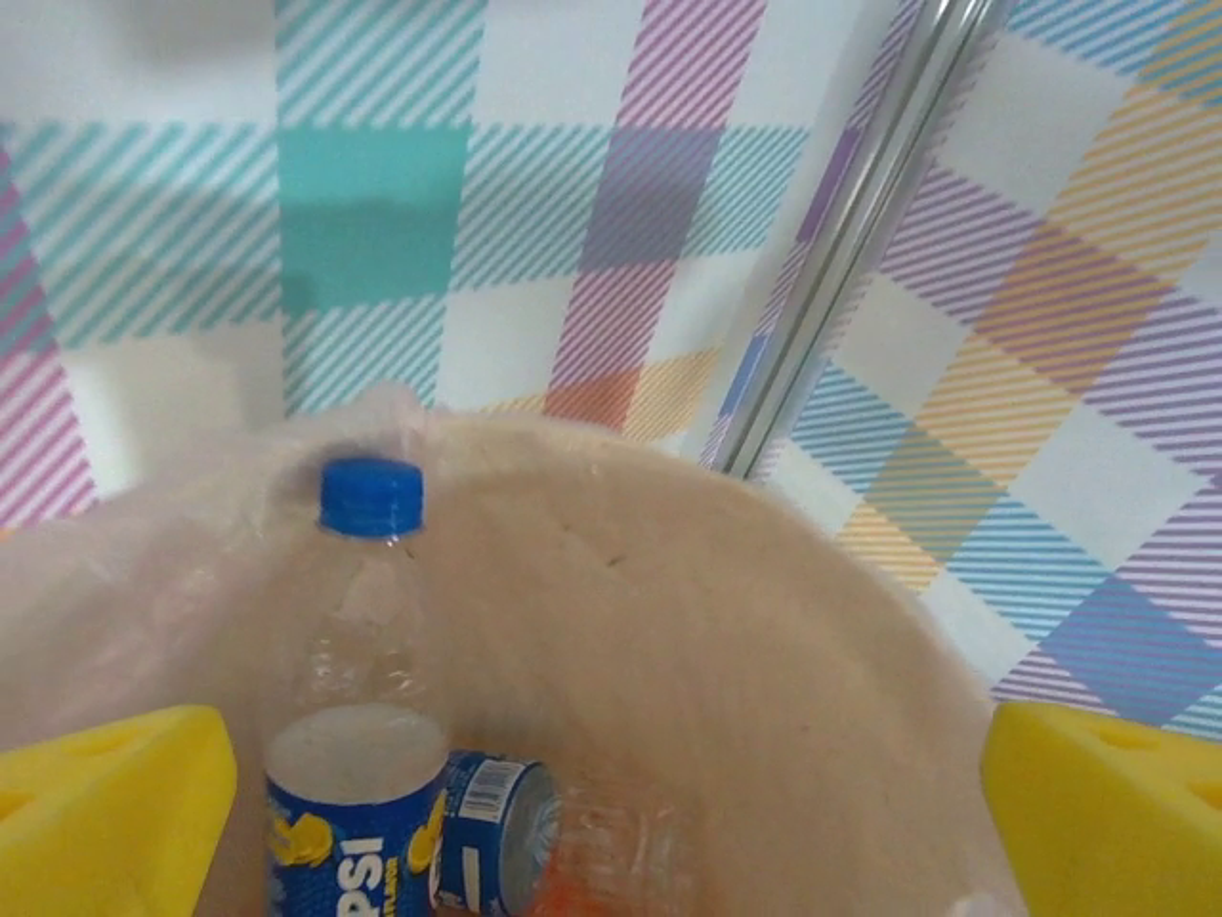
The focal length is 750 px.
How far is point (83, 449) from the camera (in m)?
0.325
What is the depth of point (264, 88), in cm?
27.8
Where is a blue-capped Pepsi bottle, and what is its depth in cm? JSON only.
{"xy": [354, 753], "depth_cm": 22.8}
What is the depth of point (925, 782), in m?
0.220
